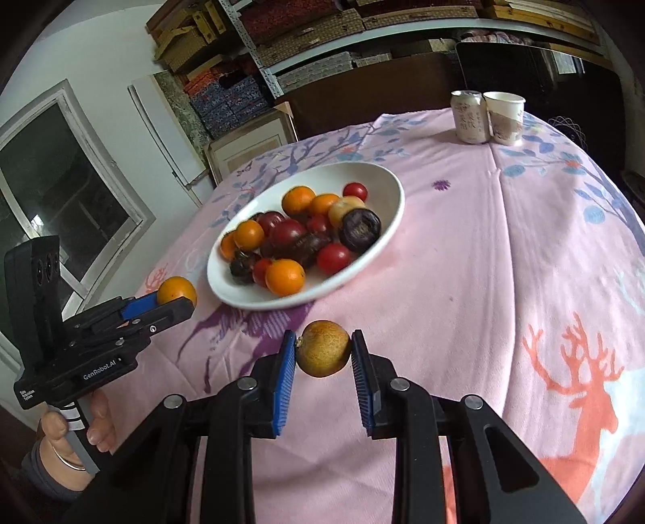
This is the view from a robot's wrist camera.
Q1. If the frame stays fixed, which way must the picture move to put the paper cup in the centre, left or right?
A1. Left.

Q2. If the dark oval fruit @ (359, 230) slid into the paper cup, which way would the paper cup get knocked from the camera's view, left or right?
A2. Right.

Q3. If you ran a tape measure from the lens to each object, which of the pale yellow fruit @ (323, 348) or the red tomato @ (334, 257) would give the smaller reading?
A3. The pale yellow fruit.

